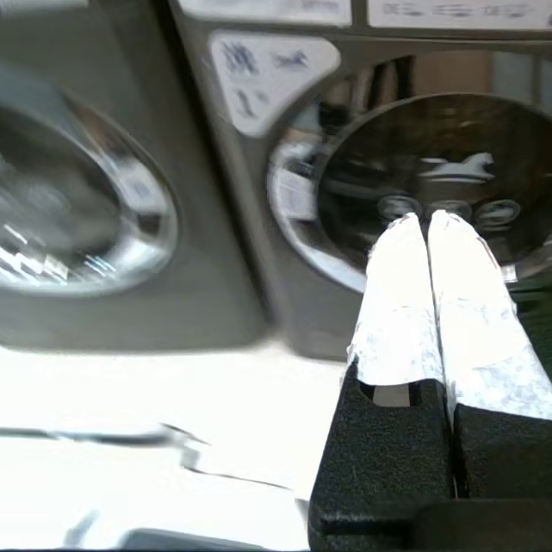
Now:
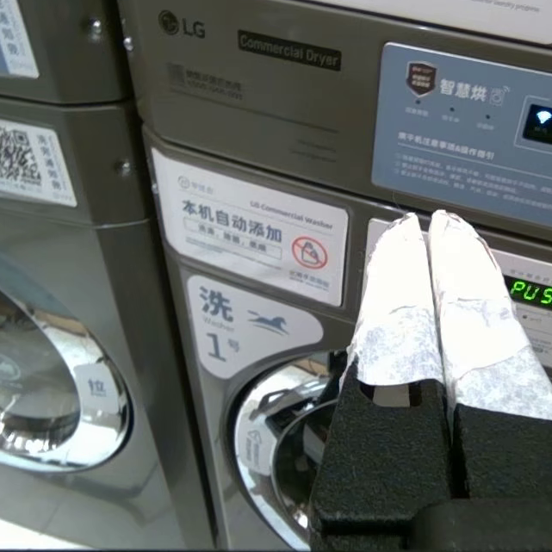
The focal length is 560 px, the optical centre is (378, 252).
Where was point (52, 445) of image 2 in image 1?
[114, 262]
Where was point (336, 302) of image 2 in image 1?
[347, 22]
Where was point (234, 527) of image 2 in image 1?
[286, 284]
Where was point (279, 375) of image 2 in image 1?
[305, 117]
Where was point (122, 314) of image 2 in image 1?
[149, 105]
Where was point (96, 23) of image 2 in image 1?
out of view
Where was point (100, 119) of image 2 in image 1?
out of view
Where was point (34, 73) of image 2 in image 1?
out of view
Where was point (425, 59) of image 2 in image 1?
out of view
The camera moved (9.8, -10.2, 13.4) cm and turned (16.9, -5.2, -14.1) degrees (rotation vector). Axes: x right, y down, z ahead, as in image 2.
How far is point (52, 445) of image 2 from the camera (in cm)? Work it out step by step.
Match in image 1: (114, 262)
Lens distortion: small
Corrected for the turn = (114, 262) rotated by (-16.9, 5.2, 14.1) degrees = (151, 368)
Disparity in x = 151 - 52 = 99 px
Pixels from centre = 151 - 378 = -227 px
Depth = (focal length * move right - pixels from centre * move ahead) / disparity = (560 * 9.8 - (-227) * 13.4) / 99 = (5488 - (-3041.8)) / 99 = 8529.8 / 99 = 86.2 cm
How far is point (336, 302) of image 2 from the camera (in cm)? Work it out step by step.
Match in image 1: (347, 22)
Lens distortion: small
Corrected for the turn = (347, 22) rotated by (-16.9, 5.2, 14.1) degrees = (432, 202)
Disparity in y = 202 - 302 = -100 px
Pixels from centre = 202 - 252 = -50 px
Depth = (focal length * move down - pixels from centre * move ahead) / disparity = (560 * (-10.2) - (-50) * 13.4) / (-100) = (-5712 - (-670)) / (-100) = -5042 / (-100) = 50.4 cm
